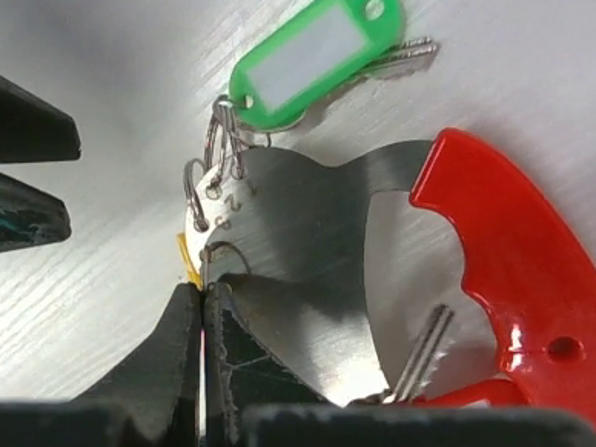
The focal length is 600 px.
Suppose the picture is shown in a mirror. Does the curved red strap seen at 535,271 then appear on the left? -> Yes
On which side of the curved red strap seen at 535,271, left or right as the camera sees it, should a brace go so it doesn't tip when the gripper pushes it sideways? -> Right
